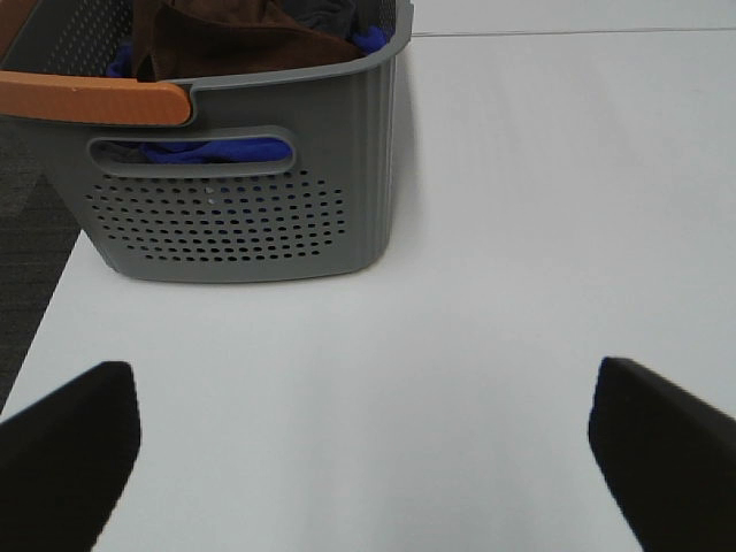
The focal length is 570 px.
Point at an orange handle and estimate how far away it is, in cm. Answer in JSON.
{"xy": [93, 100], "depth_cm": 30.4}
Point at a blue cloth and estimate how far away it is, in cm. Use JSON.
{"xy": [213, 151], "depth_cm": 39.1}
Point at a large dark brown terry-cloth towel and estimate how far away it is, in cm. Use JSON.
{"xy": [236, 32], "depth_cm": 47.0}
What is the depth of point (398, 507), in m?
0.344
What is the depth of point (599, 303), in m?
0.436
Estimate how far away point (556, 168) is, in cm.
53.6
